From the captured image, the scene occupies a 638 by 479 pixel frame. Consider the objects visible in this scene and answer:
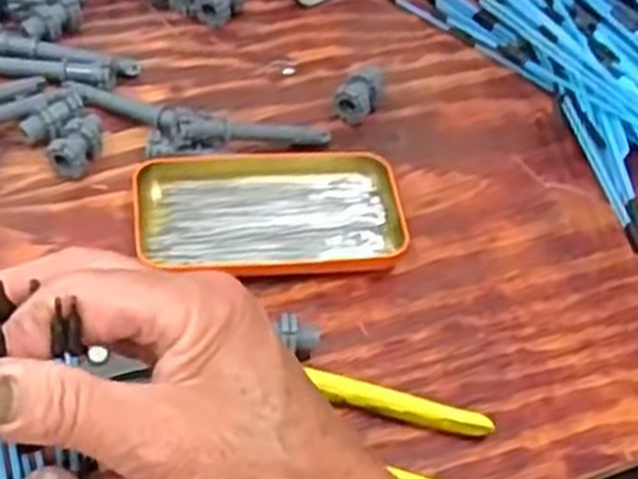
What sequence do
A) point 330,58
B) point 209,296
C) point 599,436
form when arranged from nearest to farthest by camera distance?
point 209,296
point 599,436
point 330,58

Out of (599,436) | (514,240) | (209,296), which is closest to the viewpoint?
(209,296)

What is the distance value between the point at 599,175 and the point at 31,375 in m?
0.40

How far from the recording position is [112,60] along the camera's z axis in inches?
23.26

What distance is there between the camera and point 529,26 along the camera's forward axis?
63.1 cm

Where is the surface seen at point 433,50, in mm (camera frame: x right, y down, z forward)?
(75, -125, 652)

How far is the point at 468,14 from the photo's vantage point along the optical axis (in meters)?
0.67

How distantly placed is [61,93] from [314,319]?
0.21 m

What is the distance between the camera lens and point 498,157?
596 millimetres

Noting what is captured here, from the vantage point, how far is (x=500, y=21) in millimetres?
647

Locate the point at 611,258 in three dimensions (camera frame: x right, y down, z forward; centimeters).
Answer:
(16.2, 1.1, 54.9)

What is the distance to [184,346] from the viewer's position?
27.2cm

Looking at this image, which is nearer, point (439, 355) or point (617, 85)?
point (439, 355)

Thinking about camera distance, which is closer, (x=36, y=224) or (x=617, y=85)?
(x=36, y=224)

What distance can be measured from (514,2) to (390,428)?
1.032ft

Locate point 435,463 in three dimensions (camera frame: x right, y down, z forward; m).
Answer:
(0.055, 0.107, 0.454)

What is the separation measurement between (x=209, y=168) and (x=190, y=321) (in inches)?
10.97

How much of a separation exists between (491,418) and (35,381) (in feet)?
0.89

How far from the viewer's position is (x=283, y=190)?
0.55 metres

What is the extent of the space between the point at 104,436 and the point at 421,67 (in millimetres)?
433

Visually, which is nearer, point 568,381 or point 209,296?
point 209,296

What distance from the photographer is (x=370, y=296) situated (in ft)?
1.68

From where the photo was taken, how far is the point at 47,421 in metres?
0.26
